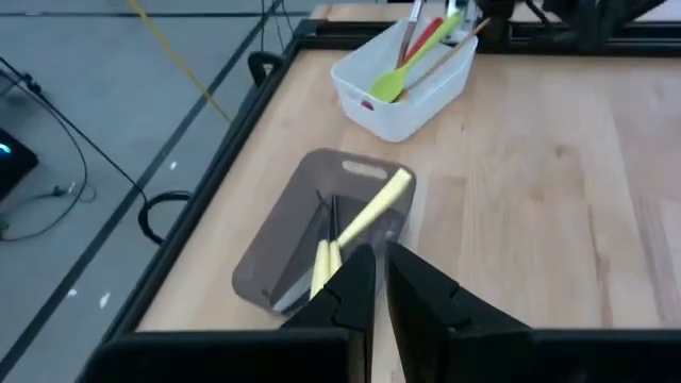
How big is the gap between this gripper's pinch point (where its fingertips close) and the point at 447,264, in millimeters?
308

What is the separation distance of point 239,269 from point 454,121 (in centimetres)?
37.7

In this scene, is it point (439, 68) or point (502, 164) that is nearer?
point (502, 164)

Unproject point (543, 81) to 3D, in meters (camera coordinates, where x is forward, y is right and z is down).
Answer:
(0.546, 0.319, -0.182)

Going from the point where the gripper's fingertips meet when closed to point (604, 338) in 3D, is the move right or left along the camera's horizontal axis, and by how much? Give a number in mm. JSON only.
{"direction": "right", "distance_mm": 17}

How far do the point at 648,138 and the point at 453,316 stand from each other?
0.555 meters

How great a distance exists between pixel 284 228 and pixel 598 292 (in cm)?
33.9

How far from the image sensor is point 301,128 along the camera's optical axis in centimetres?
56.6

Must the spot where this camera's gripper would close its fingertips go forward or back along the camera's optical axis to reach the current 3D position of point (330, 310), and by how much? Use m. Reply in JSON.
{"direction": "back", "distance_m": 0.045}

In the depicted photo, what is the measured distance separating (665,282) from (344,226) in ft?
1.124

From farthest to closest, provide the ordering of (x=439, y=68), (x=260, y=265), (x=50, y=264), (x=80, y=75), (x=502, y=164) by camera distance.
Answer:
1. (x=80, y=75)
2. (x=50, y=264)
3. (x=439, y=68)
4. (x=502, y=164)
5. (x=260, y=265)

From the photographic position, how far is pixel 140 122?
2.084 meters

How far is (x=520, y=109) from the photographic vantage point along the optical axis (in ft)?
1.697

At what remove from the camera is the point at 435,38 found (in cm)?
52.2

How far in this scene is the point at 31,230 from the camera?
1.692m

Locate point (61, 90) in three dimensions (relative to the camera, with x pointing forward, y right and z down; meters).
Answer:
(2.463, -2.038, -0.752)

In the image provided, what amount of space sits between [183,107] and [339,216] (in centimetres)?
200.4

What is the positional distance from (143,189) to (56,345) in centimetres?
75.2

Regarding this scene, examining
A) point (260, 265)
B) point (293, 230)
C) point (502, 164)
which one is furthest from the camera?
point (502, 164)

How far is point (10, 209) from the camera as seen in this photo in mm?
1804

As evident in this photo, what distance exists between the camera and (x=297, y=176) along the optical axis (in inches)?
16.16

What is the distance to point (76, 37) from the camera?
295.5 centimetres

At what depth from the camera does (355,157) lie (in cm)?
41.0

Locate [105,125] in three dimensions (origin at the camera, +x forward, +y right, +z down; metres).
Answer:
(2.132, -1.482, -0.437)

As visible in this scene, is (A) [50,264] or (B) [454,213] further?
(A) [50,264]

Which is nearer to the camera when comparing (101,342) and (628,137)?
(101,342)

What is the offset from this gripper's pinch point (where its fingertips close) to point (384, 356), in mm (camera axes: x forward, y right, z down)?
(234, 31, 143)
